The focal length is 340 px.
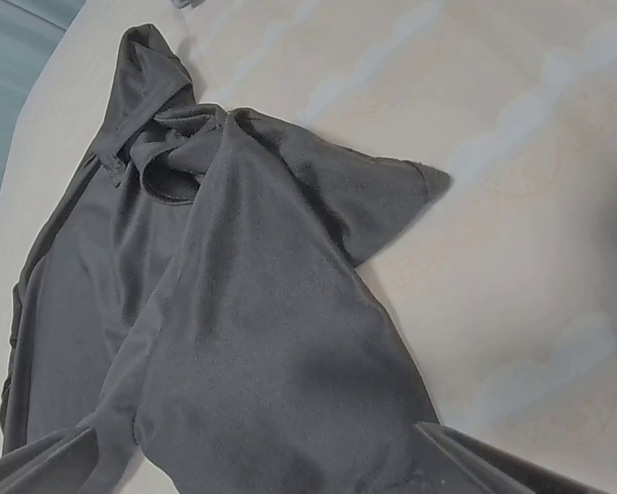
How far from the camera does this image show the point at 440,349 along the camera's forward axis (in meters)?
0.119

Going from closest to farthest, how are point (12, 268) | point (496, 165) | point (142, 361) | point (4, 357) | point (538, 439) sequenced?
1. point (538, 439)
2. point (496, 165)
3. point (142, 361)
4. point (4, 357)
5. point (12, 268)

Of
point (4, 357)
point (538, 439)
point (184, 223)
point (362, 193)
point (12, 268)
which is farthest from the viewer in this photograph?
point (12, 268)

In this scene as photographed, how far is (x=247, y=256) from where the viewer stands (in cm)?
16.6

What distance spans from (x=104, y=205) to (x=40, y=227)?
243 millimetres

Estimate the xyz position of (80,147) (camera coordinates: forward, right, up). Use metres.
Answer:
(0.383, -0.297, 0.137)

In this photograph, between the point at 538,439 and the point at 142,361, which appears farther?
the point at 142,361

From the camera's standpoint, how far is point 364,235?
14.0cm

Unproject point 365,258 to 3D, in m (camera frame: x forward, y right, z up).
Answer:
(0.140, 0.023, -0.005)

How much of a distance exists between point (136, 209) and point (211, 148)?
0.093 meters

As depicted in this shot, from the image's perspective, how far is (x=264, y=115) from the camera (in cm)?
18.0

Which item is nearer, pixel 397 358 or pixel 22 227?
pixel 397 358

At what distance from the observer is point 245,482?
0.130m

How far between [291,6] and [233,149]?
0.124 m

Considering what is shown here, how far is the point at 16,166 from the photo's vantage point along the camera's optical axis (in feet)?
2.380

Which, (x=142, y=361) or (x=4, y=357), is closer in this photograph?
(x=142, y=361)

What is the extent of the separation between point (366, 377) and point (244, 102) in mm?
177

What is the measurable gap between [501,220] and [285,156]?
98 millimetres

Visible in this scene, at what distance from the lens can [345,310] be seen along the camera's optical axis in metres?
0.136

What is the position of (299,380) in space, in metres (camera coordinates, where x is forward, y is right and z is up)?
(0.137, -0.003, -0.055)

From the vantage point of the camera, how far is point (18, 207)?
57.0cm

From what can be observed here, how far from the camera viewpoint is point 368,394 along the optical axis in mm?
122

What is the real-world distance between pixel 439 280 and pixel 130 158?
27.1 cm
